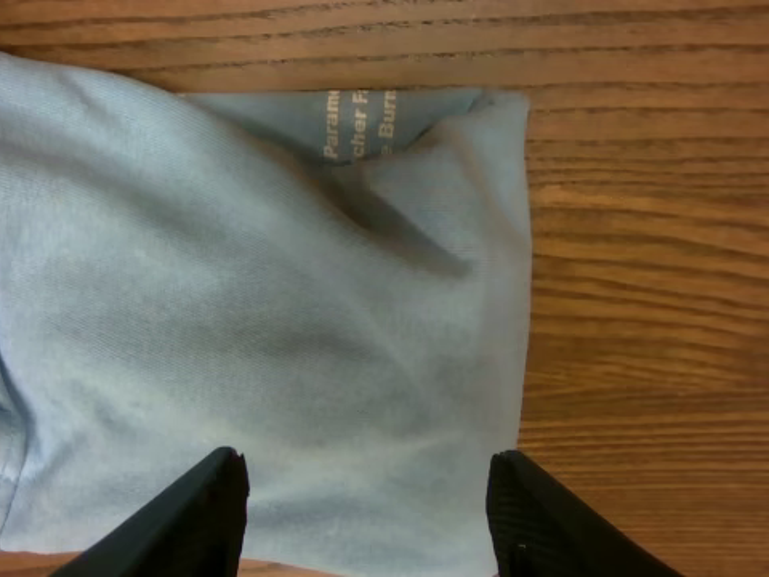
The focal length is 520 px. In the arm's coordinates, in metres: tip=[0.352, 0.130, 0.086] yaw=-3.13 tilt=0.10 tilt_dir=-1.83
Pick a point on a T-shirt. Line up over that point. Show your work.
T-shirt: at (180, 274)
Spot straight below the gripper: (360, 302)
Gap right in the picture: about -0.062 m
Gap up in the picture: about 0.009 m
Picture right, in the arm's axes = (cos(yaw), sin(yaw)) = (cos(-3.13), sin(-3.13)) = (-1.000, -0.012)
Picture up, in the arm's axes = (-sin(yaw), cos(yaw)) = (0.012, -1.000)
Move = gap right * picture right + gap up * picture up = -0.062 * (-1.000, -0.012) + 0.009 * (0.012, -1.000) = (0.062, -0.008) m
Goal = tip + move = (0.352, 0.130) + (0.062, -0.008) = (0.414, 0.122) m
Length of the move = sqrt(0.062^2 + (-0.008)^2) = 0.063 m
Lined up already (within 0.02 m)? 0.063 >= 0.02, so no
